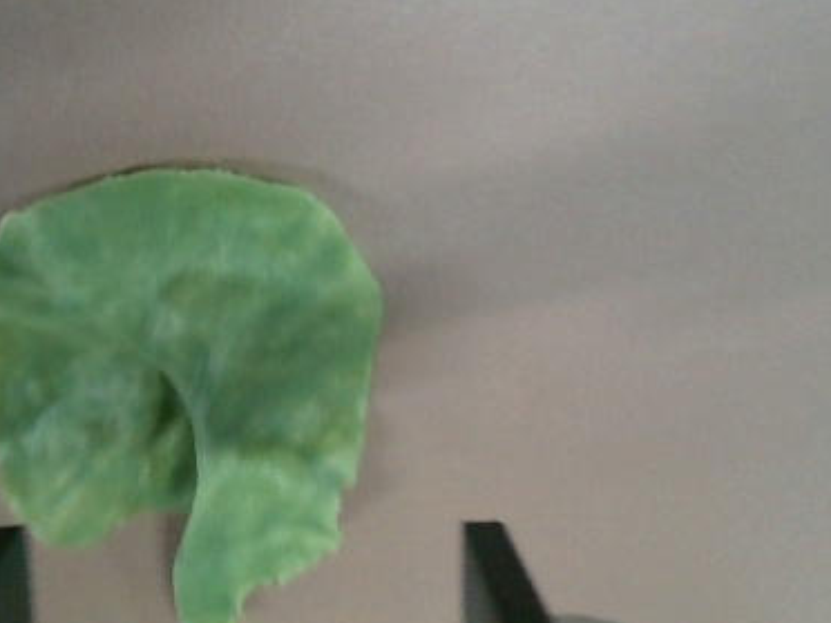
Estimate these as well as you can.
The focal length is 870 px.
<question>I'd like to know the vertical offset, gripper frame, from my fingers' line to the crinkled green leaf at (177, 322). Roughly is fine.</question>
<answer>up by 30mm</answer>
<question>Quick one: lateral offset from the jaws to the crinkled green leaf? Roughly is fine.</question>
<answer>left by 21mm</answer>
<question>After a 33mm push forward along its pointing axis, is the end effector still shy of the crinkled green leaf? (Y/N)</question>
<answer>Y</answer>
